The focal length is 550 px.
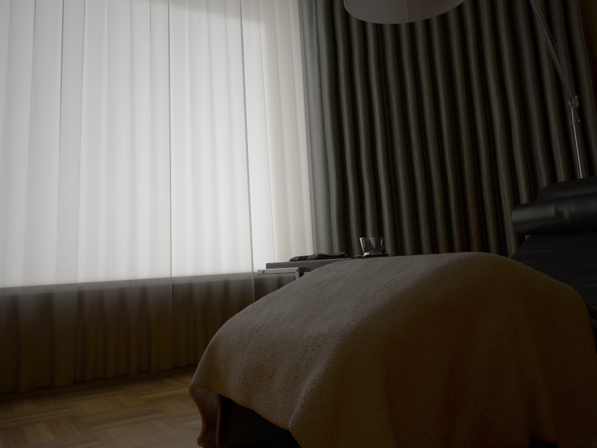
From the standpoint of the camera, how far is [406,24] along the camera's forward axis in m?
3.20

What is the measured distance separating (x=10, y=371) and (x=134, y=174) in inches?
40.1

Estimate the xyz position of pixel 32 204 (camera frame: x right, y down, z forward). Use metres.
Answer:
(-1.20, -0.09, 2.46)

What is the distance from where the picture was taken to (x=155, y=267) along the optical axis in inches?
107

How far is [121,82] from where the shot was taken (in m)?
2.75

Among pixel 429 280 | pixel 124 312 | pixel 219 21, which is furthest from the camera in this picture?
pixel 219 21

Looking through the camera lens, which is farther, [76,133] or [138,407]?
[76,133]

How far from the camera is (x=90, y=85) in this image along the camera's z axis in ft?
8.70

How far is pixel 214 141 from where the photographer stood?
2964 millimetres

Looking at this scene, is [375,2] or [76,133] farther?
[76,133]

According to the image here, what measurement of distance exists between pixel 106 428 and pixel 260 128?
1813mm

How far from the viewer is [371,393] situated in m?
1.06

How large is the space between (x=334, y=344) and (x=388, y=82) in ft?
7.97

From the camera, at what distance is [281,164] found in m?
3.18

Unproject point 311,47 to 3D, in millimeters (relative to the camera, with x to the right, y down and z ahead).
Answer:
(83, -1118, 3391)

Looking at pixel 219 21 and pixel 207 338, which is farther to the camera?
pixel 219 21

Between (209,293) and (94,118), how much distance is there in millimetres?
1064

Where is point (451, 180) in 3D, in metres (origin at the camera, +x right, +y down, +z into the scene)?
(0.87, -0.25, 3.13)

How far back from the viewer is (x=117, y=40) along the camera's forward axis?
2.75m

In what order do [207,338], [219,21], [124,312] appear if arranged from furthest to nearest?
[219,21] → [207,338] → [124,312]

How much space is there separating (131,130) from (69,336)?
101 centimetres

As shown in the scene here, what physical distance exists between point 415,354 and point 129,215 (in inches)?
75.0

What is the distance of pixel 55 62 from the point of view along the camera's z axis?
2587 millimetres
